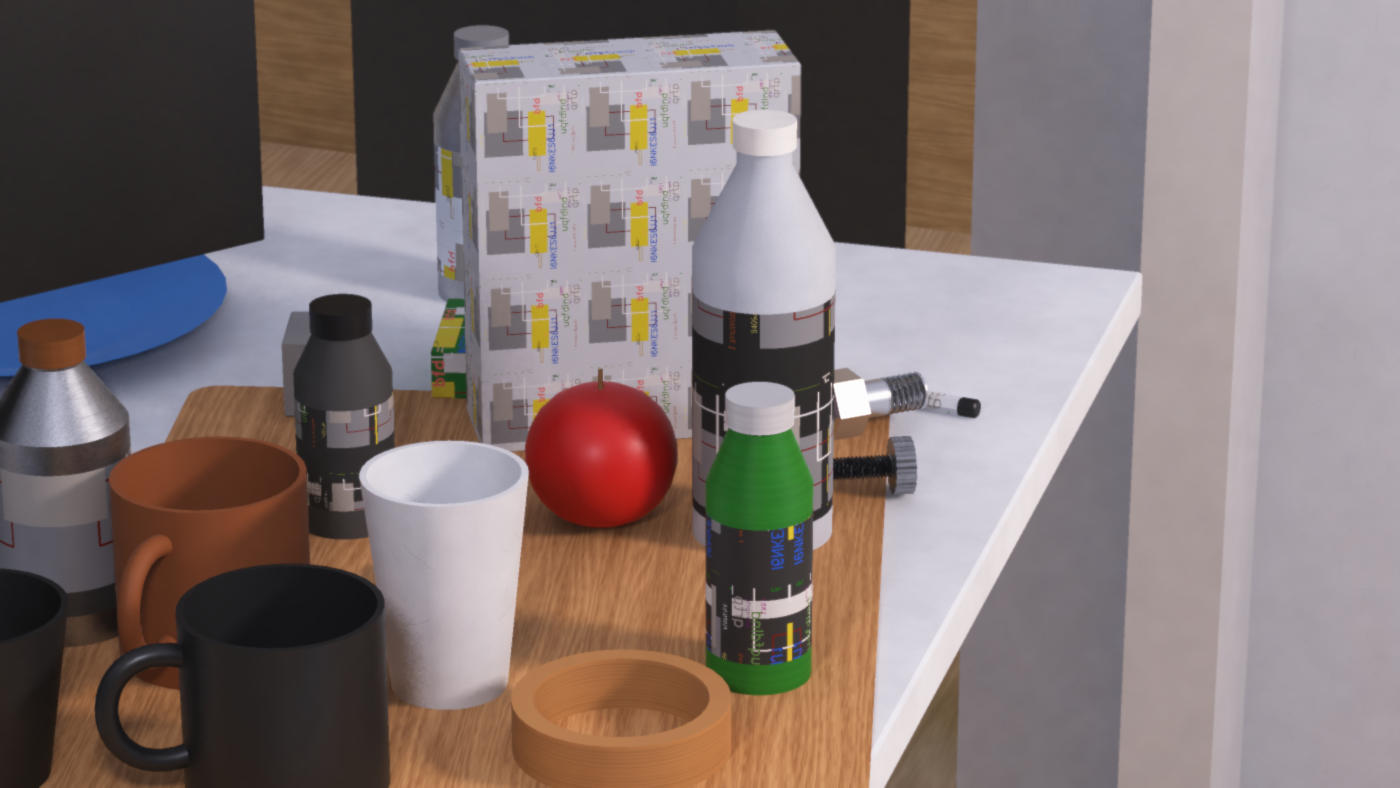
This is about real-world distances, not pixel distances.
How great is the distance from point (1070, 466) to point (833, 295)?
4.115ft

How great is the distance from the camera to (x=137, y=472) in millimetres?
1768

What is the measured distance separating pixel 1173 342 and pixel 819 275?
104.8 cm

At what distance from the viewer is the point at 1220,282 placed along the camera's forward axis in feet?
9.22

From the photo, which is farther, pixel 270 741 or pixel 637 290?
pixel 637 290

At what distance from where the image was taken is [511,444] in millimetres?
1991

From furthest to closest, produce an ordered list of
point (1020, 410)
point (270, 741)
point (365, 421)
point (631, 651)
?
point (1020, 410) > point (365, 421) > point (631, 651) > point (270, 741)

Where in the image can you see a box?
[596, 210]

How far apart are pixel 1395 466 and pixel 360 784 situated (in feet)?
5.03

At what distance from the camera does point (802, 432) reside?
1851 millimetres

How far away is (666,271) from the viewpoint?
1.97m

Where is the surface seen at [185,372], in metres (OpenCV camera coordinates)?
(-0.276, -0.012, 2.102)

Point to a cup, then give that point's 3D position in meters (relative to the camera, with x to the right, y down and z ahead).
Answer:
[446,566], at (-0.109, 0.074, 1.686)

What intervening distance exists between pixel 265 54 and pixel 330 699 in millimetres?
3552

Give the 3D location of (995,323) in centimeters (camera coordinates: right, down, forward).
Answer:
(16.4, -3.9, 217.0)

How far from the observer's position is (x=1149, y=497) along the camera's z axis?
2.89 m

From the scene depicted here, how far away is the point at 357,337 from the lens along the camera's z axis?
1864 mm

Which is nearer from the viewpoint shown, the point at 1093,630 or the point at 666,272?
the point at 666,272

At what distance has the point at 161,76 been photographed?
6.323 ft
